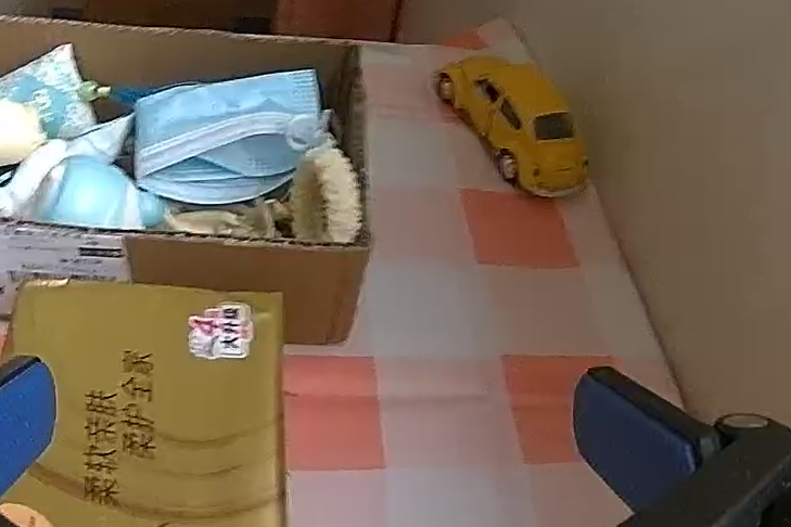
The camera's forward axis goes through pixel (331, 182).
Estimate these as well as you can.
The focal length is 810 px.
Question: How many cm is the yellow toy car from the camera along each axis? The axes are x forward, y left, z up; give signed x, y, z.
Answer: [42.9, -10.8, 3.8]

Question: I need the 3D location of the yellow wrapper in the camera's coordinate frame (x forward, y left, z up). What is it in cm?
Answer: [22.2, 4.6, -8.5]

